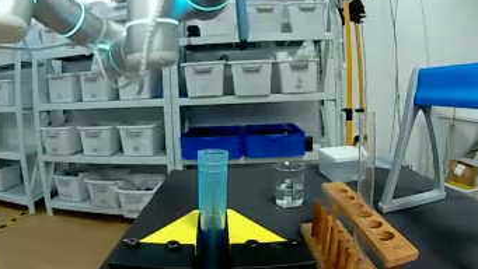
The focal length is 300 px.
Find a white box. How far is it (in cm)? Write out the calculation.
Position in the image: (251, 73)
Edges: (233, 77), (269, 77)
Span in pixels = 269 - 233 = 36 px
True span ≈ 24.0 cm
Depth = focal length × true span / span in pixels = 300 × 24.0 / 36 = 200.0 cm
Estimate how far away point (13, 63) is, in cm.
222.1
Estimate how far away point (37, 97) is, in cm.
212.0
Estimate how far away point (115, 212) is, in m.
2.091
